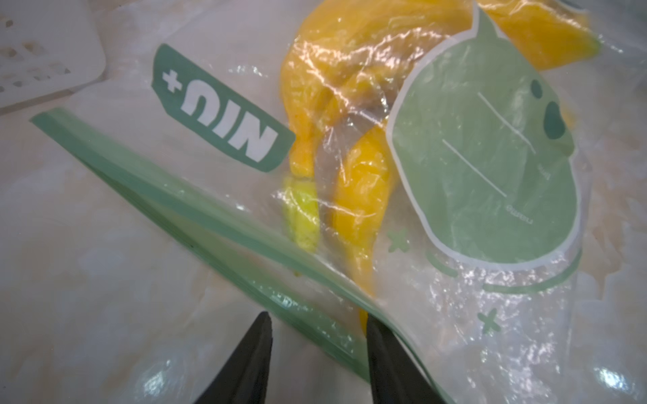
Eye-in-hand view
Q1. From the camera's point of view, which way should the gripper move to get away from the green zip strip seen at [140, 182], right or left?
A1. right

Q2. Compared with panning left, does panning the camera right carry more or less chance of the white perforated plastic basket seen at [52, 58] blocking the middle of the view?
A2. less

